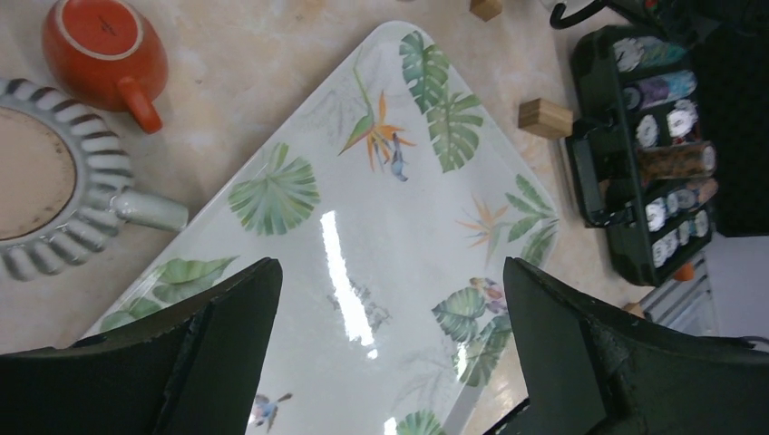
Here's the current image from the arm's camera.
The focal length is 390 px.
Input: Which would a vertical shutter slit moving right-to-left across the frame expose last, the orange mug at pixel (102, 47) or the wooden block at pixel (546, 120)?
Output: The orange mug
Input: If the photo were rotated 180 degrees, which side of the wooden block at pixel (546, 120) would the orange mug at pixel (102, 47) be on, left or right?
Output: Right
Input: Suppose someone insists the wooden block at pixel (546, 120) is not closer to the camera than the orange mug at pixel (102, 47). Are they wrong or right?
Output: Right
